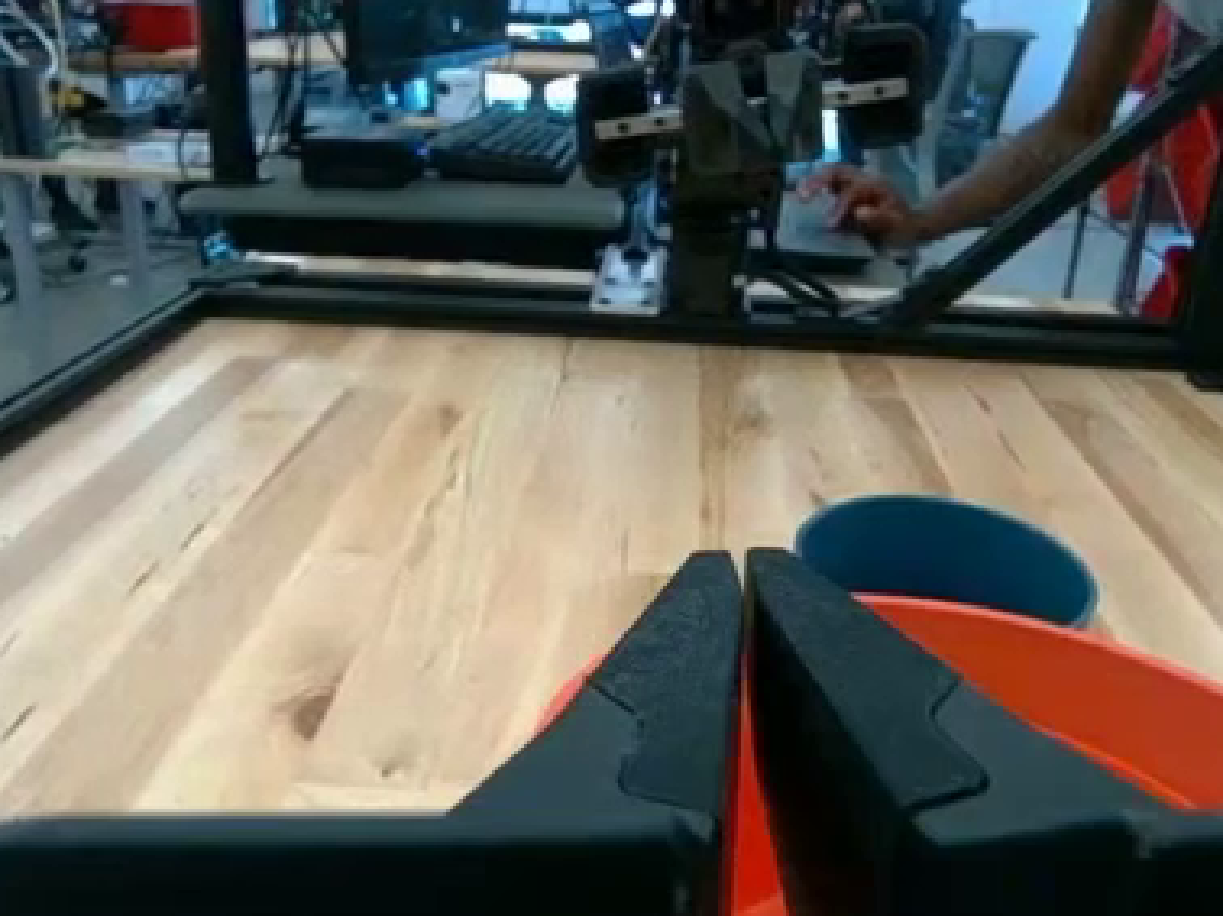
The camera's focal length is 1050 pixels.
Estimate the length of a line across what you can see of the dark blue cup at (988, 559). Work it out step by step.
True size ≈ 7.8 cm
Edge pixels: (801, 528), (1092, 577)
Apparent size = sqrt((1092 - 801)^2 + (577 - 528)^2) = 295 px
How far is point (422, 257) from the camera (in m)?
1.093
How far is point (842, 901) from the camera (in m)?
0.071
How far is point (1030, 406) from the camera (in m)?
0.677
